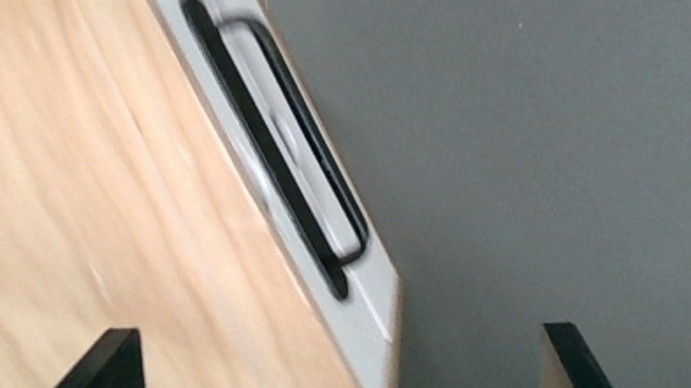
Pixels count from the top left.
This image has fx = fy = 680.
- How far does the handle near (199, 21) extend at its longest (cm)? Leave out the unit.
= 16.8
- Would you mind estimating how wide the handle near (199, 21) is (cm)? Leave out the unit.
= 3.7
